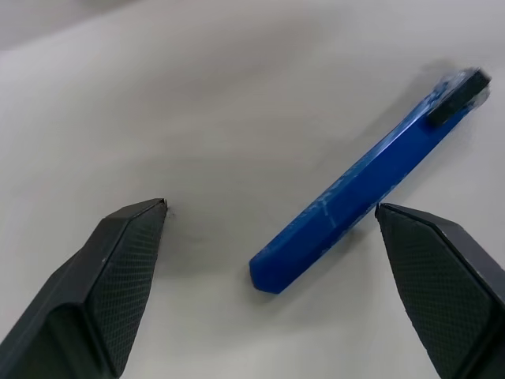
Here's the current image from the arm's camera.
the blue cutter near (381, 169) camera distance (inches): 4
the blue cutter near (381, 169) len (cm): 10
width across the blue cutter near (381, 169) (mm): 14
